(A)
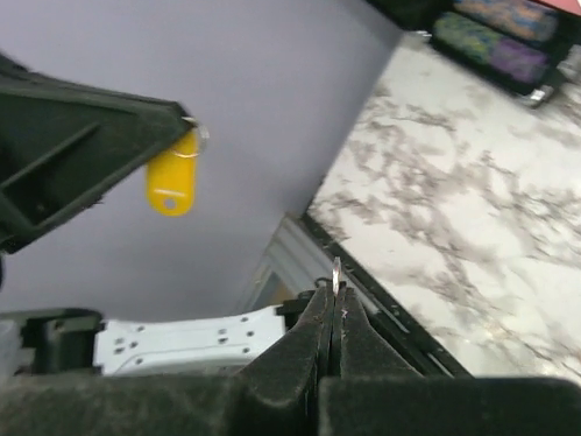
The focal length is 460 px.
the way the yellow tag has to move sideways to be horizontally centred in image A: right.
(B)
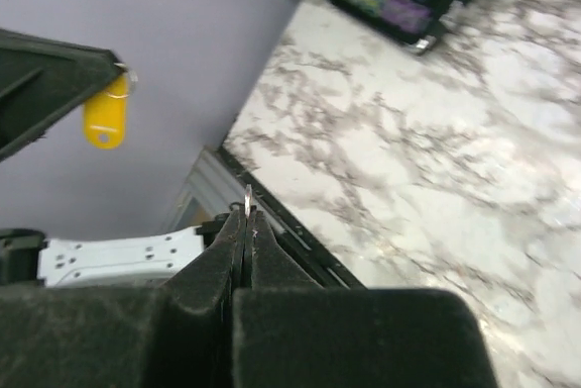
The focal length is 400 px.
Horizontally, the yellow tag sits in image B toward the left.
